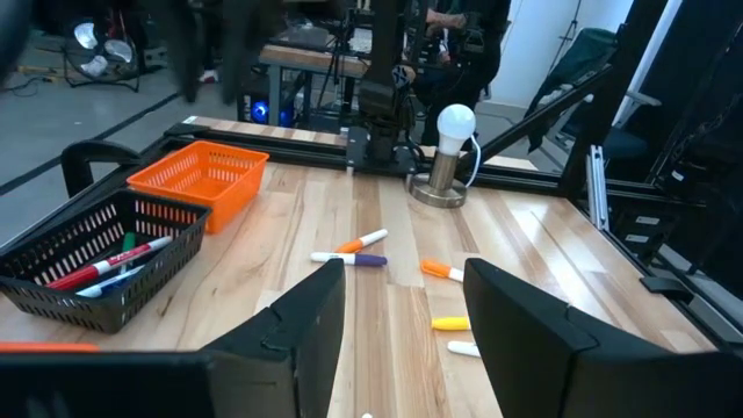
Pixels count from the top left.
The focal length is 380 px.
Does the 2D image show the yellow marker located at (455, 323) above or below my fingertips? below
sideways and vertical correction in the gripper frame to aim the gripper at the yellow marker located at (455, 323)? right by 7.0 cm, then down by 17.6 cm
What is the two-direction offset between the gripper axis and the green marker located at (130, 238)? left by 28.2 cm, then down by 11.3 cm
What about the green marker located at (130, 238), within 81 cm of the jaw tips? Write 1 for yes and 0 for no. 1
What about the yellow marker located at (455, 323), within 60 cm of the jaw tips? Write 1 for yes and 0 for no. 1
